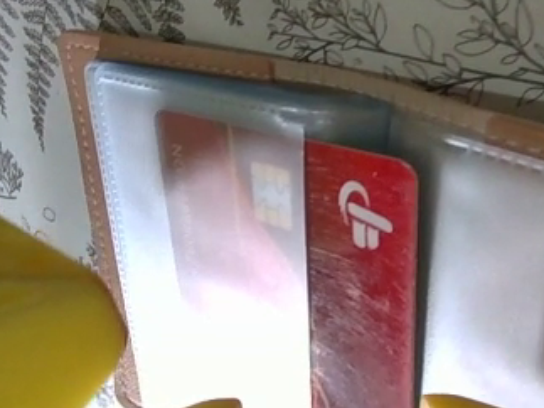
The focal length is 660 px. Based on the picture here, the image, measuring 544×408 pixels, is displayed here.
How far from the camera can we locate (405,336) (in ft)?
0.341

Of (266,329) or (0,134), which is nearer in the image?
(266,329)

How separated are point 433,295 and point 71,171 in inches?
4.33

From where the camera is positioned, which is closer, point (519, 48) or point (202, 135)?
point (519, 48)

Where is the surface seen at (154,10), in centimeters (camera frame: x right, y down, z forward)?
(-2.4, -3.9, 13.3)

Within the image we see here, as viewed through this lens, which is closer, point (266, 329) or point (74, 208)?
point (266, 329)

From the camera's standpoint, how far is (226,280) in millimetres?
129

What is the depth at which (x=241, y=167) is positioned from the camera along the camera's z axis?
0.113m

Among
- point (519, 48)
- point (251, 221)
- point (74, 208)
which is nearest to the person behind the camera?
point (519, 48)

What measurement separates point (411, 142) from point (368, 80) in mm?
13

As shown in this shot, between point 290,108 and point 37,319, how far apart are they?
4.9 cm

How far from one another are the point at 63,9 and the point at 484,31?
10.2cm

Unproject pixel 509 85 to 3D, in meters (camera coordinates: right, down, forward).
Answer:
(0.033, -0.017, 0.089)

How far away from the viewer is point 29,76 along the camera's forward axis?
0.570 ft

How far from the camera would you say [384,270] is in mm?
101

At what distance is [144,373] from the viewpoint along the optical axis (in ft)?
0.560

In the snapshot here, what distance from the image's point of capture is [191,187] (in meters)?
0.125

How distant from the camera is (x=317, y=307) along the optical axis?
11.4cm

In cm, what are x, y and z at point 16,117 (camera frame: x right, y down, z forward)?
(-7.0, -2.4, 18.6)

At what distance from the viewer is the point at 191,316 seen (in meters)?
0.143

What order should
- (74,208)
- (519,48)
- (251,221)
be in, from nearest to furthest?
(519,48) → (251,221) → (74,208)

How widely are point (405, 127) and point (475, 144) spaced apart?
1.2 centimetres

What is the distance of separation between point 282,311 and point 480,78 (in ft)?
0.180
